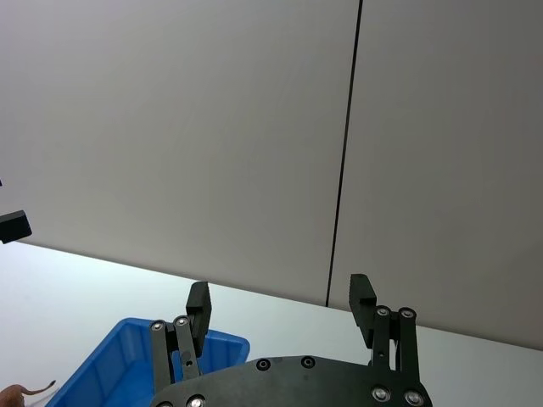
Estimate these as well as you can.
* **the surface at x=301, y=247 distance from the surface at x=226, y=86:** 28 cm.
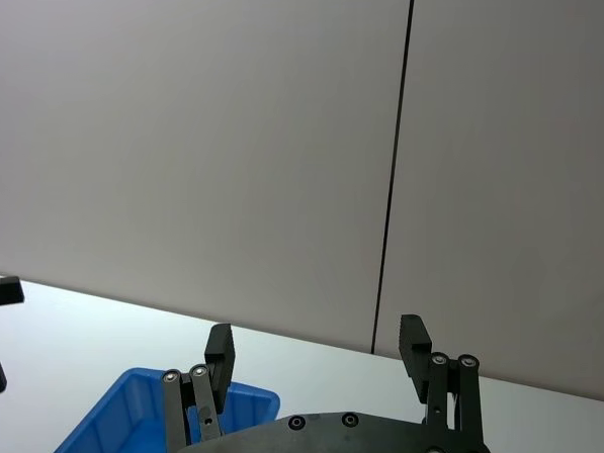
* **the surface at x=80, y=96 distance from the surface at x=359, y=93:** 40 cm.
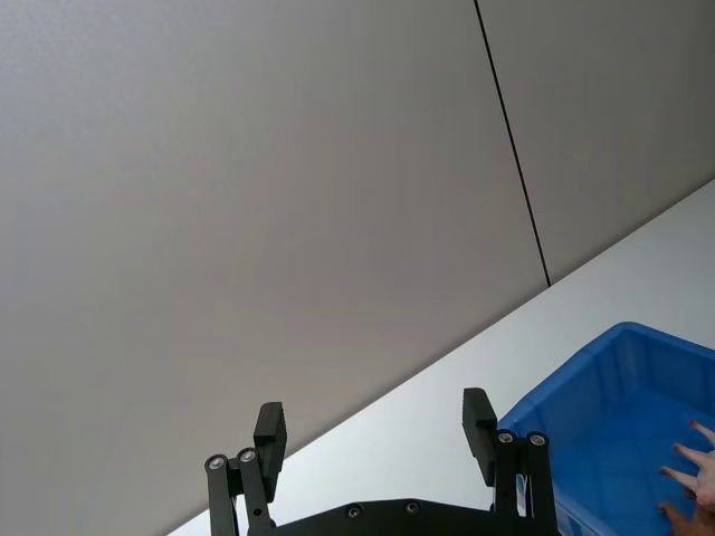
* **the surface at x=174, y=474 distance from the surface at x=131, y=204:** 28 cm.
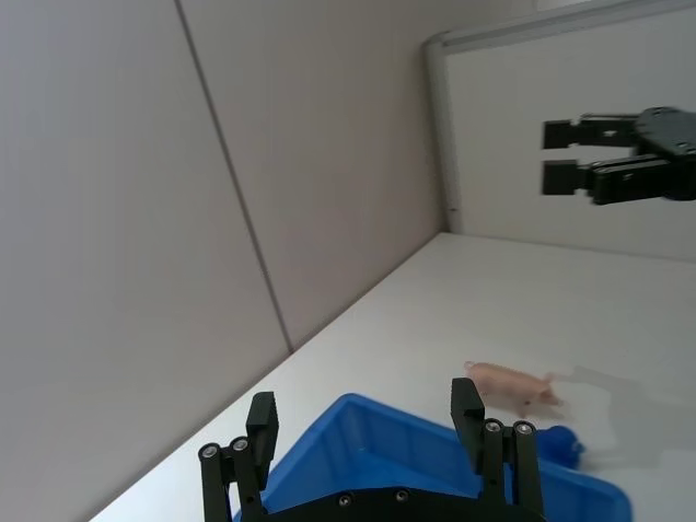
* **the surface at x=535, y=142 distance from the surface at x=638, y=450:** 46 cm.
